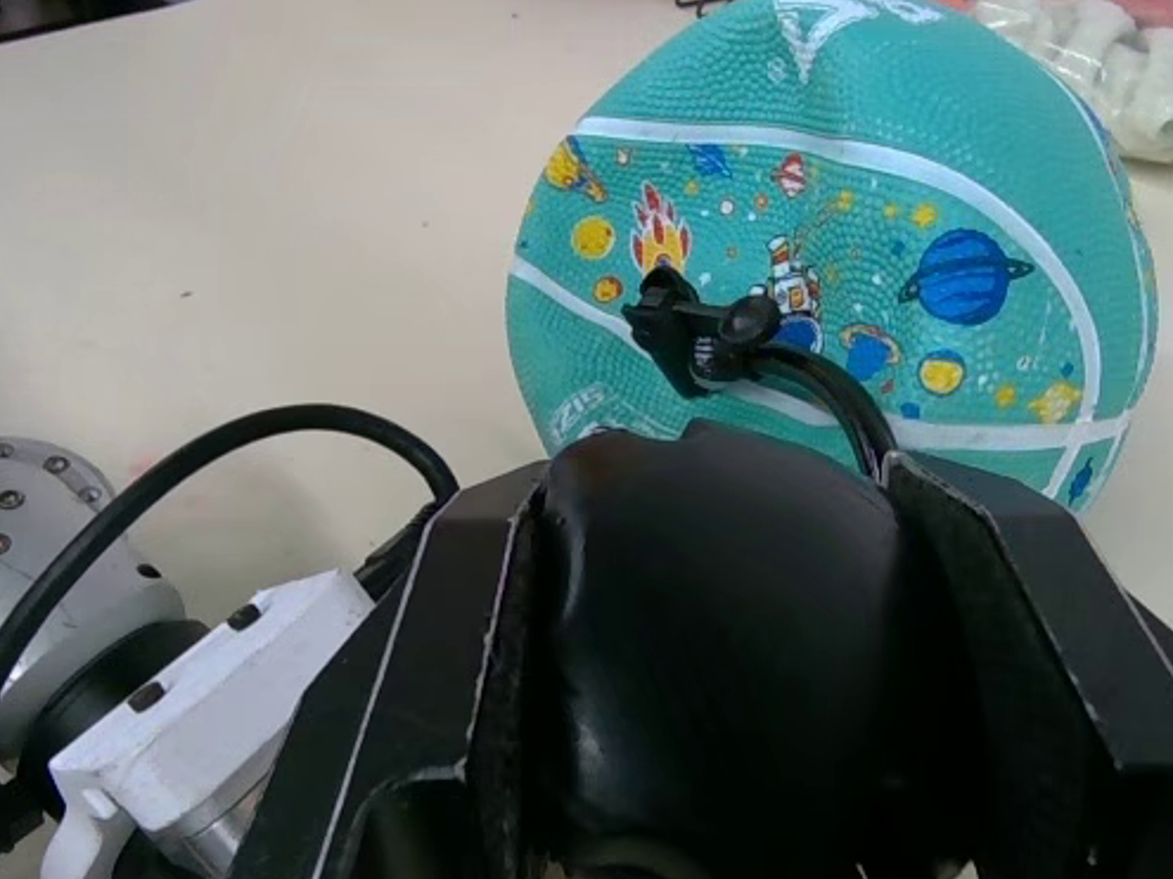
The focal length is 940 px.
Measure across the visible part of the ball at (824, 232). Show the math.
Real span ≈ 16.8 cm
Endpoints: (531, 200), (1153, 268)
Span in pixels = √((1153 - 531)² + (268 - 200)²) = 626 px
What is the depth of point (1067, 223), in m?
0.219
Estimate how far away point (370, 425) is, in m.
0.207
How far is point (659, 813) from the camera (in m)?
0.065
